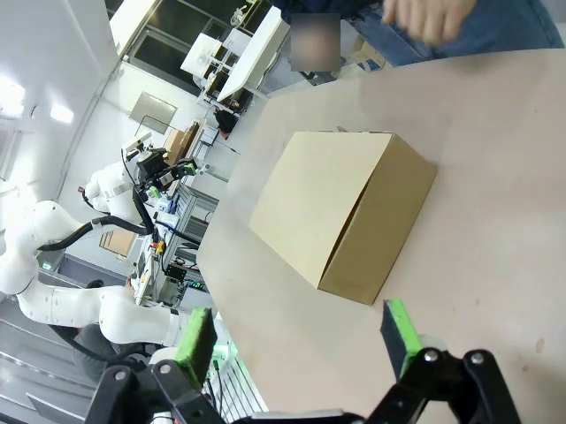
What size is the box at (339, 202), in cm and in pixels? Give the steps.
Physical size ≈ 18.1 cm
Edge pixels: (303, 276), (375, 132)
Size in pixels = √((375 − 303)² + (276 − 132)²) = 161 px
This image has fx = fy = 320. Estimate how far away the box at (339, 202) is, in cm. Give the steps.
Depth = focal length × physical size / size in pixels = 320 × 18.1 / 161 = 36.0 cm
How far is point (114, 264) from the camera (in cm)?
529.1
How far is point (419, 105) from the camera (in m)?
0.410
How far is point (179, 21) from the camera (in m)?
4.910
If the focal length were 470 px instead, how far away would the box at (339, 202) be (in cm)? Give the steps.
Depth = focal length × physical size / size in pixels = 470 × 18.1 / 161 = 52.8 cm
